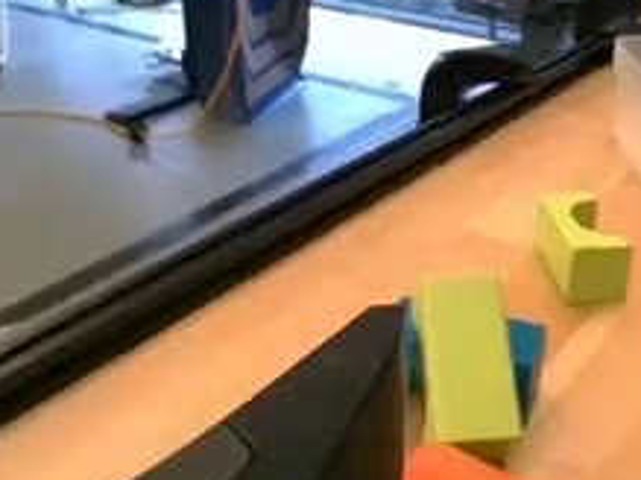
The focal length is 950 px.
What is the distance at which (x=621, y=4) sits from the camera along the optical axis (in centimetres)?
238.7

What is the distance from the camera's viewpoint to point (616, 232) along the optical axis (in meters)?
0.499

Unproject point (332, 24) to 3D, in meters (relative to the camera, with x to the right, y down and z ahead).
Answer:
(0.056, -0.880, 3.861)

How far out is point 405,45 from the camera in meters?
3.671

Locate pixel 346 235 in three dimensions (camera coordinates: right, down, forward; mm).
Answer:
(15, -3, 498)

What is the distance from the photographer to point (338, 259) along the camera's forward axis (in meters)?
0.475

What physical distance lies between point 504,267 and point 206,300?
14.6 cm

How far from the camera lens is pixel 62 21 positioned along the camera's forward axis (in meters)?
3.921

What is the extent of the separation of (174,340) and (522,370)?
0.497 feet

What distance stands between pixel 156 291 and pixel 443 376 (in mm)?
149

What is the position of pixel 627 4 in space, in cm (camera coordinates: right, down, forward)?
(81.1, -62.2, 239.1)

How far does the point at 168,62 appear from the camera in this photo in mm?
3490

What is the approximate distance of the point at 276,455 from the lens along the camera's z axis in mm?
70

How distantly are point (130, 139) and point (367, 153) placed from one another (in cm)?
241.2

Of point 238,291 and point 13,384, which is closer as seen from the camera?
point 13,384

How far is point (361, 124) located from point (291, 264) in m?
2.584

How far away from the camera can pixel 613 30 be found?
797 mm

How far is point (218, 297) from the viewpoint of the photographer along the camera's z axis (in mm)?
445

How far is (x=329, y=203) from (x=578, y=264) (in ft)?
0.455

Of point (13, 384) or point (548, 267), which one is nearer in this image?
point (13, 384)
